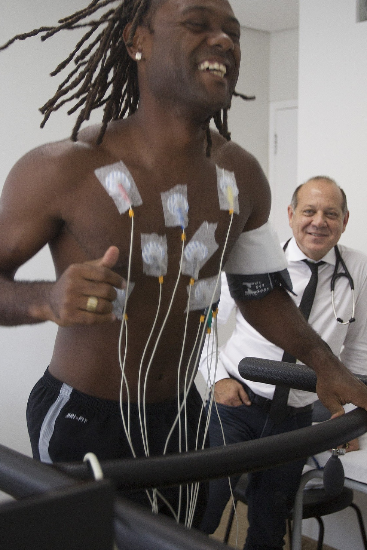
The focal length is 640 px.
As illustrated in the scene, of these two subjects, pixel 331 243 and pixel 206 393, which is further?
pixel 331 243

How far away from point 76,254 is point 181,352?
1.08 feet

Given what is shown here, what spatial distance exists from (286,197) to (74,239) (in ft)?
12.5

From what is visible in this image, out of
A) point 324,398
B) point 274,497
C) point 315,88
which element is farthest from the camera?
point 315,88

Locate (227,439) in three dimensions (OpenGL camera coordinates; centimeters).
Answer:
(17, -65, -252)

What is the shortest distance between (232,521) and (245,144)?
288 centimetres

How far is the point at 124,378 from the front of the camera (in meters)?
1.28

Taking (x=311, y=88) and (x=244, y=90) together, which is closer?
(x=311, y=88)

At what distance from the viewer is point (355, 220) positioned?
3.32 m

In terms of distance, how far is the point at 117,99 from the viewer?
1.54 meters

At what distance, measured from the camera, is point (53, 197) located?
3.99 ft

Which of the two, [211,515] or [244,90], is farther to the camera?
[244,90]

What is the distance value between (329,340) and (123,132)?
1.61 m

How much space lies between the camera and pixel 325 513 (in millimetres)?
2491

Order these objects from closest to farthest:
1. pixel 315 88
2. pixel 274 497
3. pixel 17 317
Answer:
pixel 17 317
pixel 274 497
pixel 315 88

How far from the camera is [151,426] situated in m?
1.39

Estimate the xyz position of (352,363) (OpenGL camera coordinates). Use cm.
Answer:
(74, -39, -278)

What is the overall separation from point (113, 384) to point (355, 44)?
8.51 feet

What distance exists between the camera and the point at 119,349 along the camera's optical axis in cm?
124

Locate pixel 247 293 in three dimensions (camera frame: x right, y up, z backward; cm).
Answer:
(16, -5, -158)

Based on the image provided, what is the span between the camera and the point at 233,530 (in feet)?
11.3

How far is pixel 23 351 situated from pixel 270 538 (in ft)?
6.40

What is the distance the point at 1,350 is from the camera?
146 inches
